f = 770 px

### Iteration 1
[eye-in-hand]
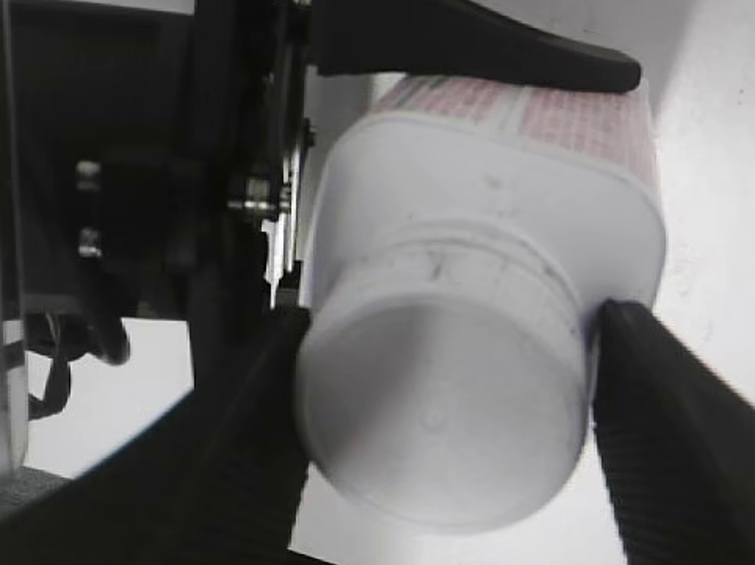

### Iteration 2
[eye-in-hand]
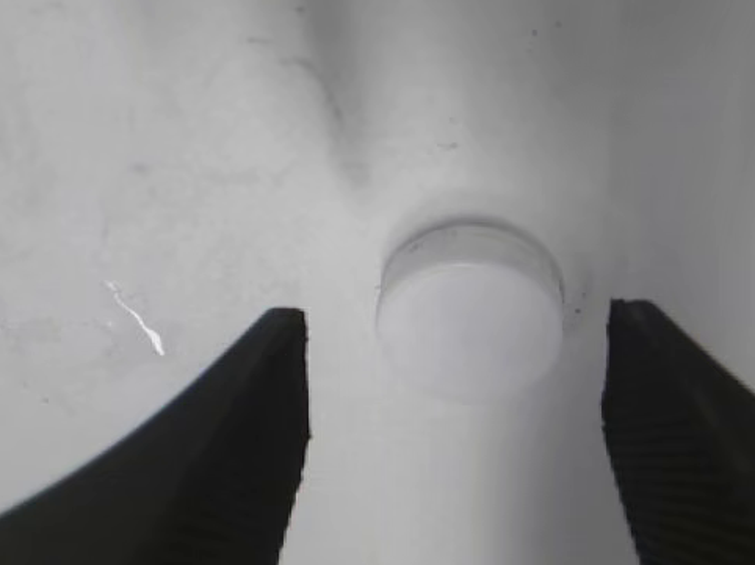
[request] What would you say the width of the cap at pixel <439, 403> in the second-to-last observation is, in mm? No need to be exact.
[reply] 37 mm
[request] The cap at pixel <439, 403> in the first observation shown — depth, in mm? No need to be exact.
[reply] 95 mm
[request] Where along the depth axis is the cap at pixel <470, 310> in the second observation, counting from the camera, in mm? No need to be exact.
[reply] 155 mm
